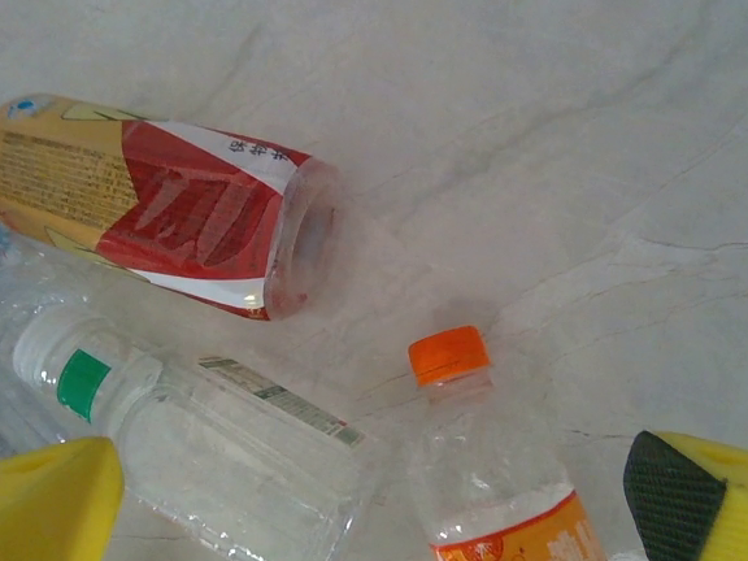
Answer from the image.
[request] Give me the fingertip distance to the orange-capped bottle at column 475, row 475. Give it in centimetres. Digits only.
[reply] 10
